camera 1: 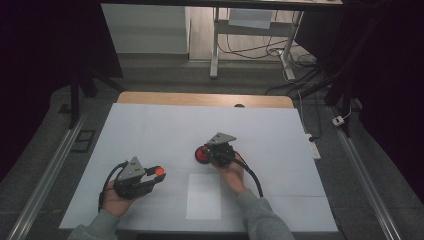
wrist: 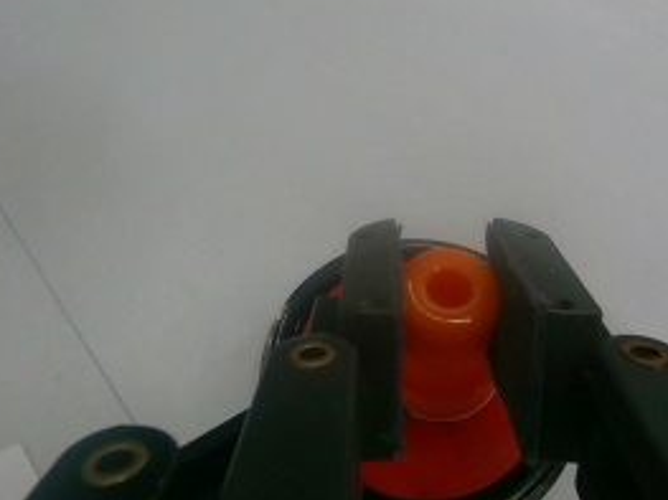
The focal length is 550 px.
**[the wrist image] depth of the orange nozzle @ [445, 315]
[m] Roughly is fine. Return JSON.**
{"estimate_m": 0.09}

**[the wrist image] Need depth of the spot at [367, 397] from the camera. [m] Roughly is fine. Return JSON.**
{"estimate_m": 0.07}

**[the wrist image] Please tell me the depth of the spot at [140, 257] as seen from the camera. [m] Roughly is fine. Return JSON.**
{"estimate_m": 0.15}

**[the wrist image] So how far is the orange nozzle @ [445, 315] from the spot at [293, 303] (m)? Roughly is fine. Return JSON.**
{"estimate_m": 0.04}

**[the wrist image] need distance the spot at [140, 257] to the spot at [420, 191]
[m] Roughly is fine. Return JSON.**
{"estimate_m": 0.08}

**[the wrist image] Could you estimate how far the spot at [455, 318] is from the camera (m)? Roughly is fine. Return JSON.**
{"estimate_m": 0.09}

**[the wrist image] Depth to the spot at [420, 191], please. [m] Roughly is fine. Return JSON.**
{"estimate_m": 0.16}

